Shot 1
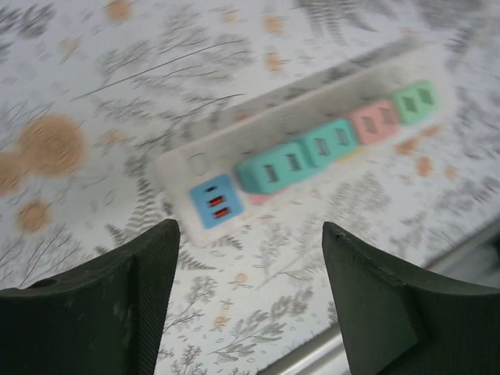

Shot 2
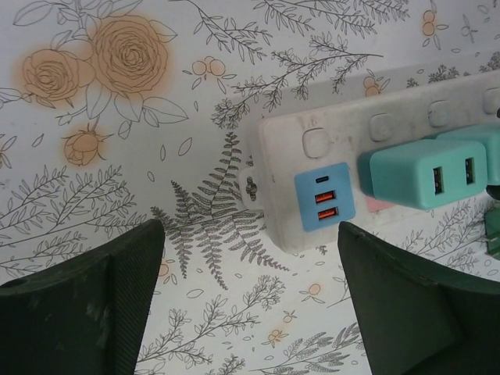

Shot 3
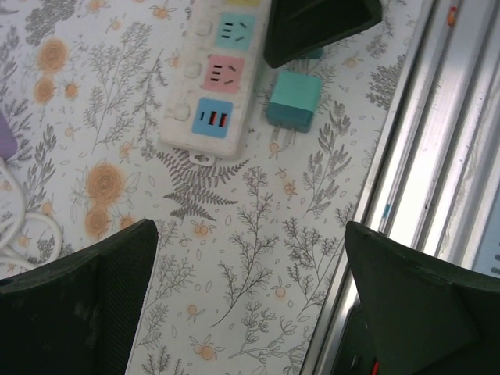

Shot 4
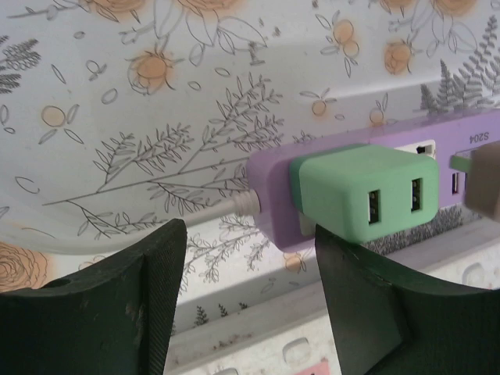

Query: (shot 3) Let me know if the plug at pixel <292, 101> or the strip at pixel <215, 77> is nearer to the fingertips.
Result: the plug
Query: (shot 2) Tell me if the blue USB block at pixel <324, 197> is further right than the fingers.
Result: yes
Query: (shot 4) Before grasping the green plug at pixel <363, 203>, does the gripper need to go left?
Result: no
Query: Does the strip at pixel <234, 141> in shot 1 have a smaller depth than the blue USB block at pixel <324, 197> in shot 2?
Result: no
